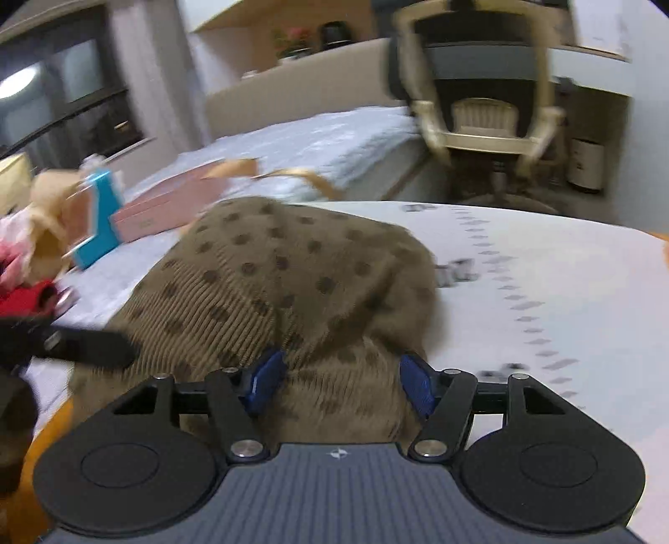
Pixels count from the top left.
range to the point at (384, 402) (centimetres):
12.0
blue box position in the image:
(98, 218)
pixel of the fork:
no fork visible
sensor-to-cream-framed chair distance (centimetres):
79.5
distance from the point at (248, 271) to the point at (540, 241) (centimetres):
22.7
nearer to lens (the point at (371, 76) / the mat located at (544, 293)):
mat located at (544, 293)
